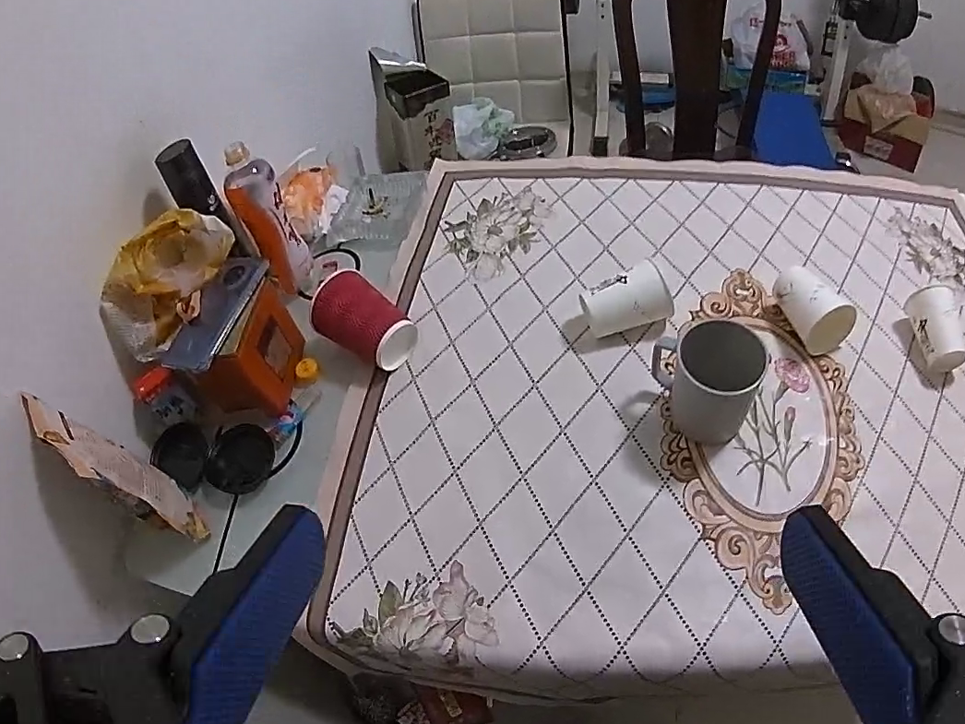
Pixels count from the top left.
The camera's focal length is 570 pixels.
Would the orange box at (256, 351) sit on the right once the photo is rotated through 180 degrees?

Yes.

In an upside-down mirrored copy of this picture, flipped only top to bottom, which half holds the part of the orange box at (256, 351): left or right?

Left.

